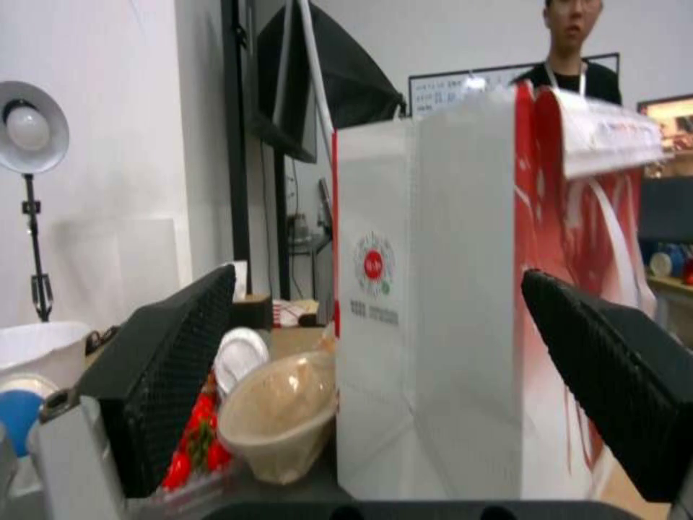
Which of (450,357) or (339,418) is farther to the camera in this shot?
(339,418)

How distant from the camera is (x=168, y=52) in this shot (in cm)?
84.8

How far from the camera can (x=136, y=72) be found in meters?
0.859

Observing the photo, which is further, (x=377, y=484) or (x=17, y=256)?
(x=17, y=256)

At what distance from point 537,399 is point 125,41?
1.029m

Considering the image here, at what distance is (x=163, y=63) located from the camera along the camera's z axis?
0.851 meters

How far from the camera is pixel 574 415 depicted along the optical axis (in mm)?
266

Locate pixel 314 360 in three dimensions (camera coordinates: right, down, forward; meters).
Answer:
(-0.045, 0.105, 0.502)

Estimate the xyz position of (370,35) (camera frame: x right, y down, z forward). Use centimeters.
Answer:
(18.6, -127.5, 261.8)

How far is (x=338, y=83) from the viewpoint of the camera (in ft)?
4.275

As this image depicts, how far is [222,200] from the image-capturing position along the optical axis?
1.044 m

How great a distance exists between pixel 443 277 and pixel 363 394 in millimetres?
126

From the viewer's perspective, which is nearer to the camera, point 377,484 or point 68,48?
point 377,484

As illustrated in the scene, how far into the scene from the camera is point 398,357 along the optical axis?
29.0 cm

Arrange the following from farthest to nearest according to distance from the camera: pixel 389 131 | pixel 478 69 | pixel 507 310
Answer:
pixel 478 69
pixel 389 131
pixel 507 310

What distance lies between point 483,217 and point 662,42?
10.595 ft

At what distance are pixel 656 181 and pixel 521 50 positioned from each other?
66.22 inches

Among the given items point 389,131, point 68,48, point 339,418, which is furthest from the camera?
point 68,48

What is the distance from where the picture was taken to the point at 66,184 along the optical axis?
901 mm

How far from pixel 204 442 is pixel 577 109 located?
430mm

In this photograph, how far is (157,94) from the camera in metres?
0.860

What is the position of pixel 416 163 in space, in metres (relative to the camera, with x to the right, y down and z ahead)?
(0.053, -0.056, 0.266)

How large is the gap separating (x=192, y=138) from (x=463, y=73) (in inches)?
87.17
